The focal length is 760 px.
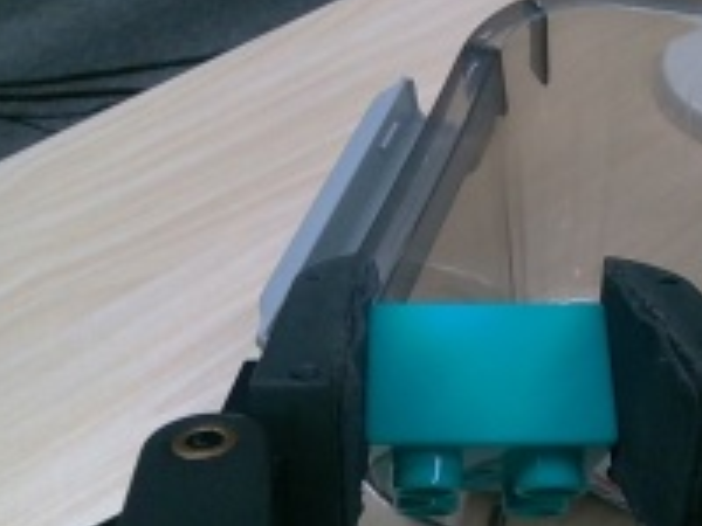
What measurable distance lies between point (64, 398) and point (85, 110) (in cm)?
118.9

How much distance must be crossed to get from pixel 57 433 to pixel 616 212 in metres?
0.229

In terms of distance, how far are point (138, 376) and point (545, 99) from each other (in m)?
0.194

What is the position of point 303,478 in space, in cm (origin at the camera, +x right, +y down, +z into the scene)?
(-0.5, 2.1, 7.6)

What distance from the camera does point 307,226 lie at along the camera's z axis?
0.630 ft

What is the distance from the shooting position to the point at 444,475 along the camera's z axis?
9.0 centimetres

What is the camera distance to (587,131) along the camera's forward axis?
0.236m

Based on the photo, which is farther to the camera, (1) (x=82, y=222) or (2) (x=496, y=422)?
(1) (x=82, y=222)

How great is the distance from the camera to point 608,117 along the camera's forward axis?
232 millimetres

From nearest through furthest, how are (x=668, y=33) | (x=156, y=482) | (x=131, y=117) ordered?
(x=156, y=482) < (x=668, y=33) < (x=131, y=117)

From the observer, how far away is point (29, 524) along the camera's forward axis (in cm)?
28.6

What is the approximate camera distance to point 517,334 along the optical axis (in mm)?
97

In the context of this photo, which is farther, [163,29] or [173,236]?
[163,29]

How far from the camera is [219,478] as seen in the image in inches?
2.59

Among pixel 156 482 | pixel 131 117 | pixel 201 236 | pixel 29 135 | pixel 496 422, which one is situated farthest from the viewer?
pixel 29 135

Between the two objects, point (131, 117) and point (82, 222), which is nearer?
point (82, 222)

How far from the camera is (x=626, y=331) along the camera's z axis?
0.089 meters

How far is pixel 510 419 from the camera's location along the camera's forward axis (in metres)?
0.091

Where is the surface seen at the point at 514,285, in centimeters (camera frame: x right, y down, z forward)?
(5.9, 0.8, 26.9)

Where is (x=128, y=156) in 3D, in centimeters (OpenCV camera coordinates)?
(-10.9, -5.3, 39.2)

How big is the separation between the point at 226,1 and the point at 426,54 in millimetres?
1232

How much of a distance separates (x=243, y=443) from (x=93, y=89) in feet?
4.858

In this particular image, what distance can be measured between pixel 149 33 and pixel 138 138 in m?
1.205
